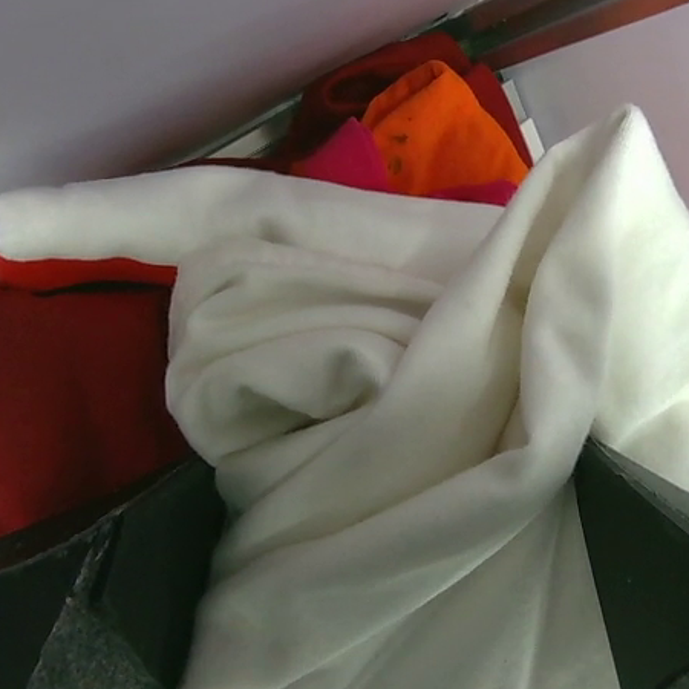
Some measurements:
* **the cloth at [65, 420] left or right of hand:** Left
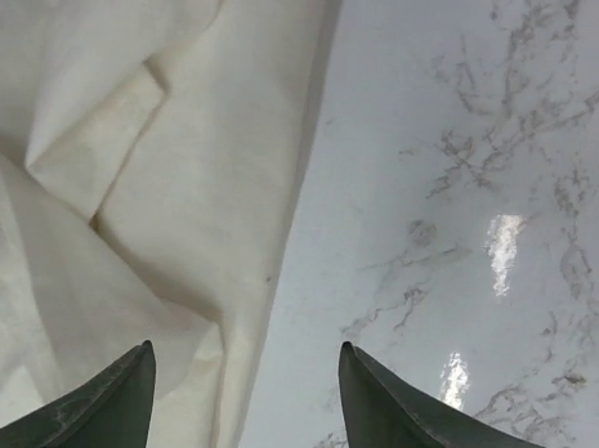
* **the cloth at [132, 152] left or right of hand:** Left
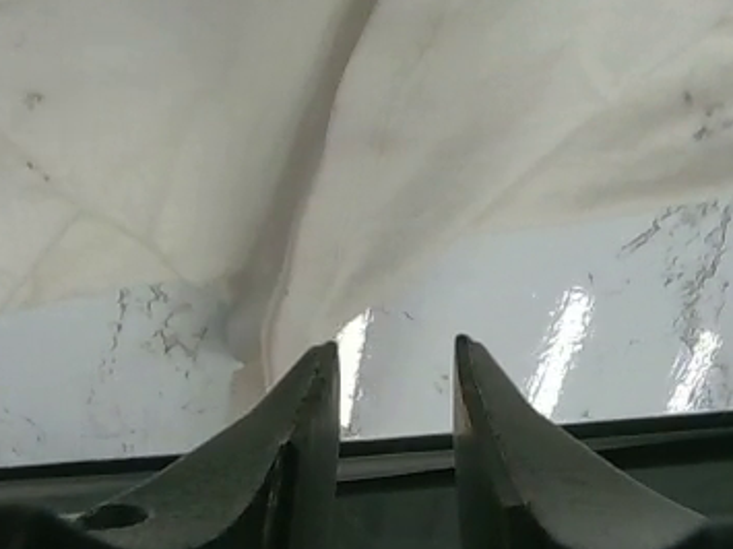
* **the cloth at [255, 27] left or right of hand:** Left
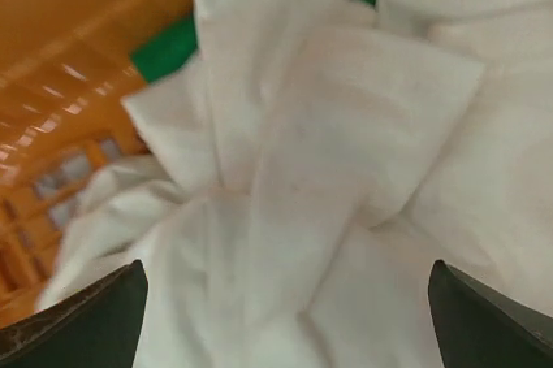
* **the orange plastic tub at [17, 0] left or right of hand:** Left
